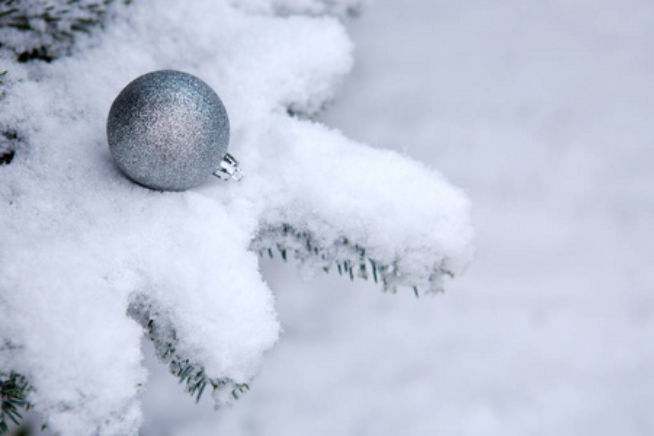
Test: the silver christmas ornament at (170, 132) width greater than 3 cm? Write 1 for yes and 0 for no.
1

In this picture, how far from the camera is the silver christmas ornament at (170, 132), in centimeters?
roughly 40.2 cm

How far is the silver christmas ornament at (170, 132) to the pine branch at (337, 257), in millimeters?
roughly 103 mm

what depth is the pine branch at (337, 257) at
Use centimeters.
roughly 43.4 cm

